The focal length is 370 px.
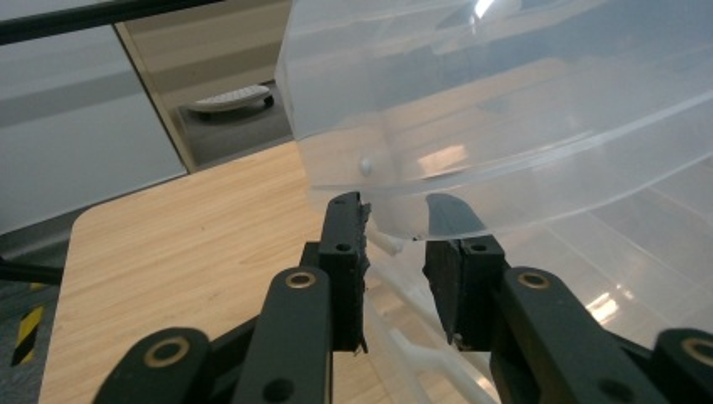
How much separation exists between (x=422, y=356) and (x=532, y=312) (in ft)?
0.70

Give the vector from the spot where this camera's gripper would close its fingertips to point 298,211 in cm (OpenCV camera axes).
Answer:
(-7.3, 0.3, 28.0)

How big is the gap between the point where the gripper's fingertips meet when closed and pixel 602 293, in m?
0.25

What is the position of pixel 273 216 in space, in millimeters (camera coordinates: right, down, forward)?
(-90, 16, 391)

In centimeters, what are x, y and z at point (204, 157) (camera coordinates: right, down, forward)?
(-68.4, -19.6, 162.8)

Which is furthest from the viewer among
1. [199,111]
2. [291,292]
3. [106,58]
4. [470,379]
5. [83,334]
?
[199,111]

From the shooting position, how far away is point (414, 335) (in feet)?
0.89

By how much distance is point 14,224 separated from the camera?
1.25m

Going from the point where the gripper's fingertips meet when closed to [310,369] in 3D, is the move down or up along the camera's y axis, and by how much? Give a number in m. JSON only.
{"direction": "down", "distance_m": 0.016}

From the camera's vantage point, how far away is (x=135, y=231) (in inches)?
15.47

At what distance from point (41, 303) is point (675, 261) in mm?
1466

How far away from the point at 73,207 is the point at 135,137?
351mm

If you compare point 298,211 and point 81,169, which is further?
point 81,169

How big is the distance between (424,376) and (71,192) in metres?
1.48

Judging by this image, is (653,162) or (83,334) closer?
(653,162)

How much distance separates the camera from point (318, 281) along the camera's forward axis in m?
0.07

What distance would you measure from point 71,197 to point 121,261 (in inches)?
47.58

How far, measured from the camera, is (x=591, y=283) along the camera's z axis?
281mm

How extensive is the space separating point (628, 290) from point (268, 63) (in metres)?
1.36

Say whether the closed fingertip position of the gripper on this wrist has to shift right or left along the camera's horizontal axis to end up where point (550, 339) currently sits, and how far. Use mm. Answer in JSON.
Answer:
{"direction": "right", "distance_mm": 21}

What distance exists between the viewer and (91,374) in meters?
0.28

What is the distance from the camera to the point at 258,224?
383mm

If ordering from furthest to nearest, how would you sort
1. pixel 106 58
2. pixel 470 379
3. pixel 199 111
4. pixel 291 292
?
pixel 199 111, pixel 106 58, pixel 470 379, pixel 291 292

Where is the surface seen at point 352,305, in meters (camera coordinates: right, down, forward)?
(-0.001, 0.023, 0.079)

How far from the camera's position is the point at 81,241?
38.8cm

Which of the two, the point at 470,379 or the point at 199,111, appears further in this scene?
the point at 199,111

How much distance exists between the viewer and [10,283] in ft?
3.78
